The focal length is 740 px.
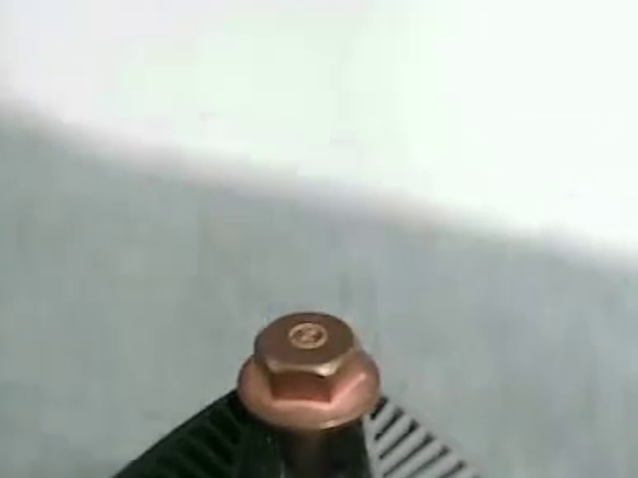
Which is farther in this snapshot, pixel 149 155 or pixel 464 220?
pixel 149 155

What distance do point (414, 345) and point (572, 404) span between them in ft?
0.263

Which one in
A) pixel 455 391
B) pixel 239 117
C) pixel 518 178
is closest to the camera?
pixel 455 391

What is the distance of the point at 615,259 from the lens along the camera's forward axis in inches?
18.20

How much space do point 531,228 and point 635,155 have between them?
7.6 centimetres

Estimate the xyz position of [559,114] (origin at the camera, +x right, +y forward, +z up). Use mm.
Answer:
(141, 440, 73)

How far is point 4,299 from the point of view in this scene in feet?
1.293

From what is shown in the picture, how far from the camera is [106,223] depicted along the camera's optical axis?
471 millimetres

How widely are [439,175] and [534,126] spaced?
6.8 centimetres

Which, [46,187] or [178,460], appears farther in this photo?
[46,187]

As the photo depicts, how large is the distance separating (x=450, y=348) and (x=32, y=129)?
39.6cm

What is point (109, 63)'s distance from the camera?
54.2 centimetres

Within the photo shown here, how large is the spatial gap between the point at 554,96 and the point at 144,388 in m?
0.282

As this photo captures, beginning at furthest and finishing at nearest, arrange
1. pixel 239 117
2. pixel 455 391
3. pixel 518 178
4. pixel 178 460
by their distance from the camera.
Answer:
pixel 239 117, pixel 518 178, pixel 455 391, pixel 178 460

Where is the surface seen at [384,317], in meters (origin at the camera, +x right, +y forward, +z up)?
(0.035, 0.395, -0.042)

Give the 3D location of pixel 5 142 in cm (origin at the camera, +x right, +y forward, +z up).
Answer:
(-23.8, 57.3, 7.3)

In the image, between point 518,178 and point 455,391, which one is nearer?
point 455,391

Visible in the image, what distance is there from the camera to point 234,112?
521 millimetres

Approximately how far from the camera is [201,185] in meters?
0.527

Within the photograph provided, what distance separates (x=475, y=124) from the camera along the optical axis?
46.1 centimetres

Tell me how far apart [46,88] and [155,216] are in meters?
0.167

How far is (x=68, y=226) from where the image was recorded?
0.467m

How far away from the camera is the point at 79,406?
32.5 cm
